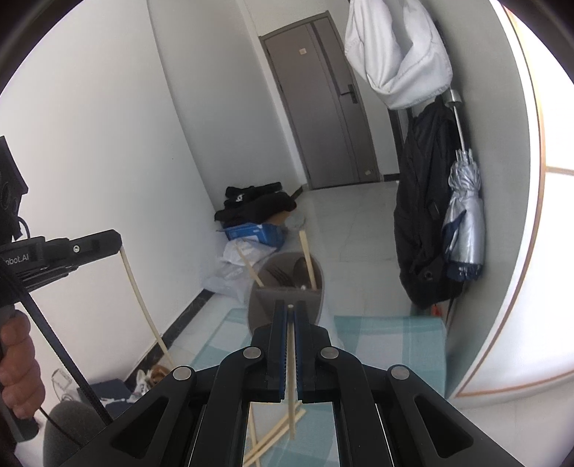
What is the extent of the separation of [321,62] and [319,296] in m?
2.467

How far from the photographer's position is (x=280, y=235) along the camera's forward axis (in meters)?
1.594

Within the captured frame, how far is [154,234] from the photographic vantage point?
1036 mm

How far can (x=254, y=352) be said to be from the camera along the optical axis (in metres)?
0.077

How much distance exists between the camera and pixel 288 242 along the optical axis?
163.9cm

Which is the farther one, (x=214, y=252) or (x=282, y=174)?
(x=282, y=174)

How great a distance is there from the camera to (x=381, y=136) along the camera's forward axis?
6.697 ft

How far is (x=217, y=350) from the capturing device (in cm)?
39.2

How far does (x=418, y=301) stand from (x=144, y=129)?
1.403 m

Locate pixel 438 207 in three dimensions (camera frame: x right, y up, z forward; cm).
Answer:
(27.4, 5.1, 34.5)

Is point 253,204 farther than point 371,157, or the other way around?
point 371,157

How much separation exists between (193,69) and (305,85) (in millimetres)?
1247

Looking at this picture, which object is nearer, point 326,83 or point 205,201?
point 205,201

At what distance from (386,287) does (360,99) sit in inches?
74.77

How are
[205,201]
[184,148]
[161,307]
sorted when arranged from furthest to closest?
[205,201] > [184,148] > [161,307]

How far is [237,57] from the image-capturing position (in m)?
1.674

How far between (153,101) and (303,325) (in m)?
1.439

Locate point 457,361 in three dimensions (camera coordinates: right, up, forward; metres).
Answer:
(0.414, -0.301, 0.367)

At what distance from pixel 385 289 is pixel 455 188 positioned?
0.736m

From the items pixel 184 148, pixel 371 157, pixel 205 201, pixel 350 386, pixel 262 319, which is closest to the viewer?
pixel 350 386

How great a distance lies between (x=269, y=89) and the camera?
215.4 centimetres

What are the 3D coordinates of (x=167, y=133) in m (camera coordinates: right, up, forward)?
(-0.692, 0.589, 1.094)

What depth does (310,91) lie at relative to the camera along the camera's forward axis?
2.080m
